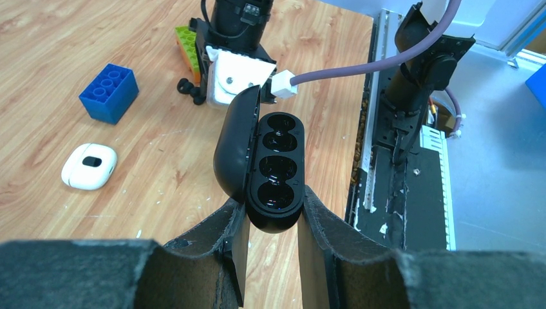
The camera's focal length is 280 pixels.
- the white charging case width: 4.6 centimetres
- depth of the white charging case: 29.2 centimetres
